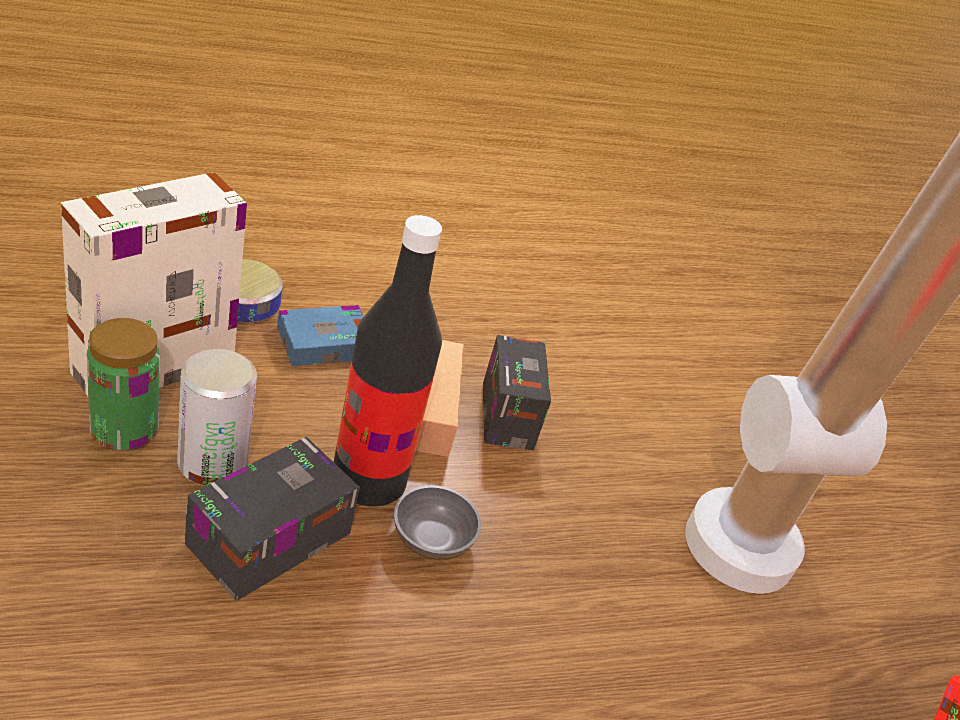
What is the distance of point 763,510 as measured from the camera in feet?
3.108

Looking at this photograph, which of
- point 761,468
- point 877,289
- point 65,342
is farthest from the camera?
point 65,342

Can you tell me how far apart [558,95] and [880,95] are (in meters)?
0.851

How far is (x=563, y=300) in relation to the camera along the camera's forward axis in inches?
51.54

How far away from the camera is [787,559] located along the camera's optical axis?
98.3 cm

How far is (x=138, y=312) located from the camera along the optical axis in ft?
3.090

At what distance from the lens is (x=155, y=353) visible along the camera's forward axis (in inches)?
35.56

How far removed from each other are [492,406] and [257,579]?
318 mm

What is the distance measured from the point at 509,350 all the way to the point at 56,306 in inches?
19.62

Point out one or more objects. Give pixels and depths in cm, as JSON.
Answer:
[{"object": "jar", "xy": [123, 383], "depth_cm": 88.9}, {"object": "can", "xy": [215, 415], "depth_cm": 87.5}]

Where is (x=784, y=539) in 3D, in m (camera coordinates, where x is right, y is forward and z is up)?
(0.303, 0.984, -0.179)

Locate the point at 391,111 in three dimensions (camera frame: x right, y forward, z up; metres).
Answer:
(-0.145, 1.620, 0.407)

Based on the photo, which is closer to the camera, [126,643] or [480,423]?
[126,643]

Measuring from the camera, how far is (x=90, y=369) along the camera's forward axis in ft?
2.924

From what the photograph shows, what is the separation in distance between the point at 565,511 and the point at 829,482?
34.1cm

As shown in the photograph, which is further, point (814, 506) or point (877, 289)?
point (814, 506)

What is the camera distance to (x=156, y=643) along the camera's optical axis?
802 mm

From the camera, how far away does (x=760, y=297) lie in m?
1.426
